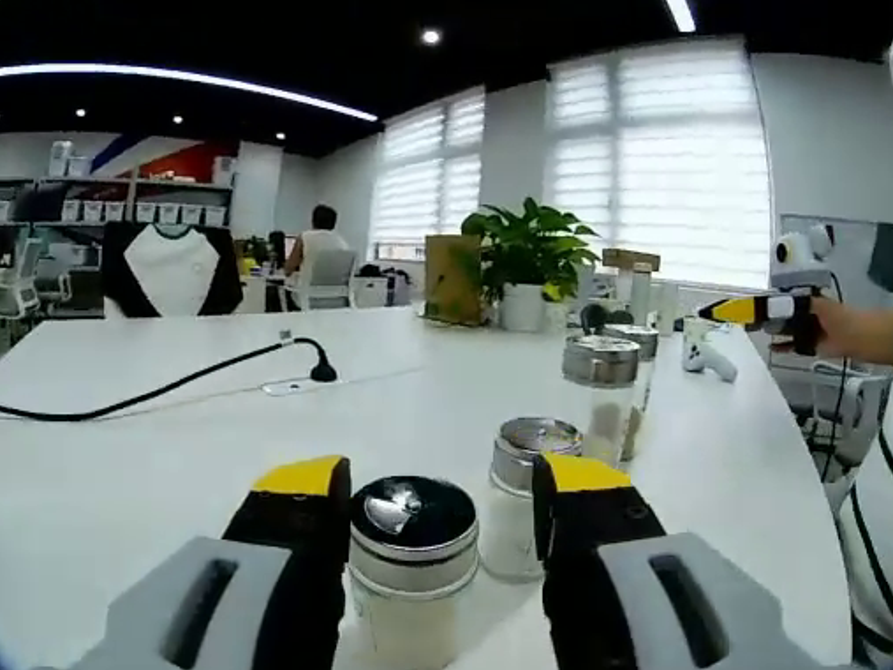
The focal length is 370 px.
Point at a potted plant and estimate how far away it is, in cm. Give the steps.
Location: (532, 251)
Edge pixels: (480, 210), (566, 296)
Span in the image = √((566 − 480)² + (296 − 210)²) = 122 px
Actual span ≈ 33.2 cm
Distance = focal length × actual span ÷ span in the image = 370 × 33.2 ÷ 122 = 100.7 cm
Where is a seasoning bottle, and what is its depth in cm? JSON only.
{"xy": [509, 556], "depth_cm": 15.5}
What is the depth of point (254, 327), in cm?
78.6
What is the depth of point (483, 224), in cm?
98.2
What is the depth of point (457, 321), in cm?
102.7
